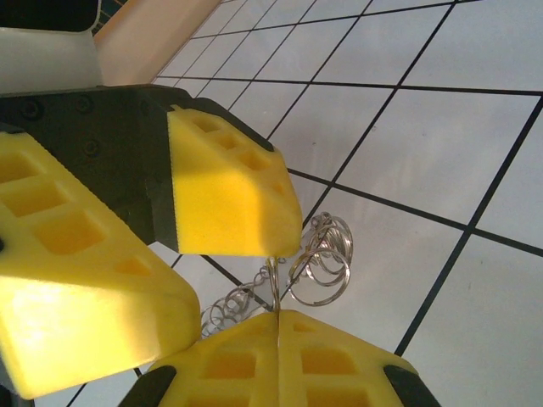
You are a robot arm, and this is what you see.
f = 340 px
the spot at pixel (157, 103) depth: 11.6 centimeters
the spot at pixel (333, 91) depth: 31.4 centimeters
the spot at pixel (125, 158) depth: 12.9 centimeters
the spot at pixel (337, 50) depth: 34.8 centimeters
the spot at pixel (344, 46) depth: 34.5 centimeters
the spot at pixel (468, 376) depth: 14.8 centimeters
